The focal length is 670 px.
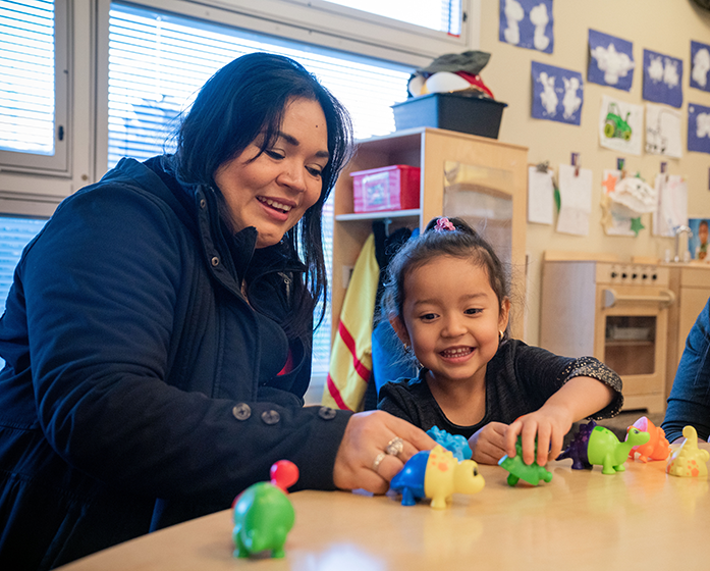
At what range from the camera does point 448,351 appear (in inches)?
48.0

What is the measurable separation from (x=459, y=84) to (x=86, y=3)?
1.41 metres

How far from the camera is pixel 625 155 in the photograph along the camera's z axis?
3840mm

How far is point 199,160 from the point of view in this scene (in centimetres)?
102

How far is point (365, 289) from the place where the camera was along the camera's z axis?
2.72 m

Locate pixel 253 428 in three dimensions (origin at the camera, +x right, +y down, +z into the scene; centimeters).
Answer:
(-11, 15, 69)

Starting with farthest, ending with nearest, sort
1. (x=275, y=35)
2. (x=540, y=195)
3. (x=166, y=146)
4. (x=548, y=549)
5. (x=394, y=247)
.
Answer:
(x=540, y=195) → (x=275, y=35) → (x=394, y=247) → (x=166, y=146) → (x=548, y=549)

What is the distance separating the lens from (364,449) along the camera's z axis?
710 mm

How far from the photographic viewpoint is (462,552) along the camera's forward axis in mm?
538

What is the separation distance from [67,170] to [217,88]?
63.0 inches

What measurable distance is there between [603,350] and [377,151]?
133 cm

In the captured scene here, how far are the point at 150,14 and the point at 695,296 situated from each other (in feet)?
9.09

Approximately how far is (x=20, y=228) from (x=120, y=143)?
19.0 inches

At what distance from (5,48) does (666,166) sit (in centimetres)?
352

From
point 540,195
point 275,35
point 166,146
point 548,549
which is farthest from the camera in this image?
point 540,195

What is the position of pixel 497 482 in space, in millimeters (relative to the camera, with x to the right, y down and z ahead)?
(166, 230, 785)

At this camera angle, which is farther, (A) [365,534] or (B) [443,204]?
(B) [443,204]

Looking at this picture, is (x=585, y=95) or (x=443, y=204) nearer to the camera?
(x=443, y=204)

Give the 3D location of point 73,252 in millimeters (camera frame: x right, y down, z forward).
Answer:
(-317, -37, 758)

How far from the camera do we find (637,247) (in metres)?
3.94

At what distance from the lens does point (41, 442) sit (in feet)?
2.72

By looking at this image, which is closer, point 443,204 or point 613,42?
point 443,204

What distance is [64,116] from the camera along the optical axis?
7.84ft
